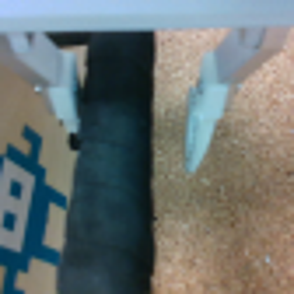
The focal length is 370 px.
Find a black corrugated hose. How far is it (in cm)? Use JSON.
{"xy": [110, 246], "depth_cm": 11.2}
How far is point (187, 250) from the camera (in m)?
0.260
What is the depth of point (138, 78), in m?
0.146
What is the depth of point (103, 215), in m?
0.117
